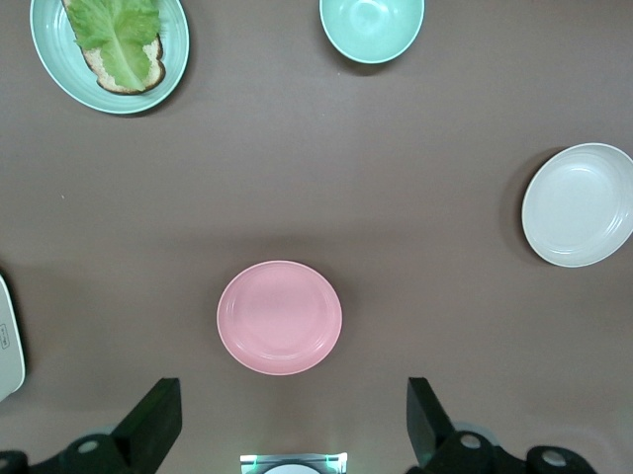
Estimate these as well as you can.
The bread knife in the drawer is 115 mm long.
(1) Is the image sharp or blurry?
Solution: Sharp
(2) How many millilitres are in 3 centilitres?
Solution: There are 30 millilitres in 3 centilitres.
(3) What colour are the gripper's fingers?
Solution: Black
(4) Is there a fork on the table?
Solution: No, there's no fork.
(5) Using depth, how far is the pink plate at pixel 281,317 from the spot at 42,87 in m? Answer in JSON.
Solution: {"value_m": 0.481}
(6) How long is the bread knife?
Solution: 115 mm
